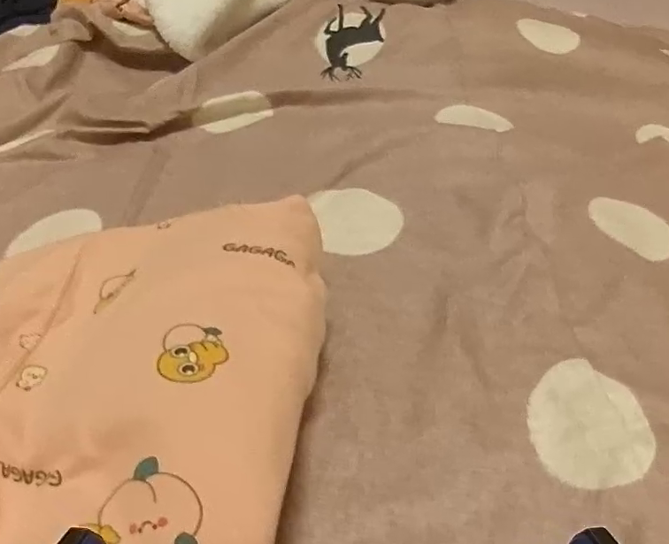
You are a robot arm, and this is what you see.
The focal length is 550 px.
I'd like the distance from the camera to the spot at (26, 325). Give it in inches. Format: JSON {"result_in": 8.2}
the depth at the garment located at (115, 407) (inches)? Format: JSON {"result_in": 6.5}
Depth comparison between the spot at (585, 239) and the spot at (525, 477): which is farther? Format: JSON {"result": "spot at (585, 239)"}
How far from the camera would you say the spot at (134, 463) is (inches)? Format: JSON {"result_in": 5.9}
If I'm looking through this camera, how far away is the spot at (264, 19) (inches)? Format: JSON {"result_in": 20.3}
For the log: distance between the spot at (585, 239) and the garment located at (115, 407) (inches)? Format: JSON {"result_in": 11.3}
For this image, determine the depth of the spot at (571, 233). Give it in inches. Format: JSON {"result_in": 12.8}
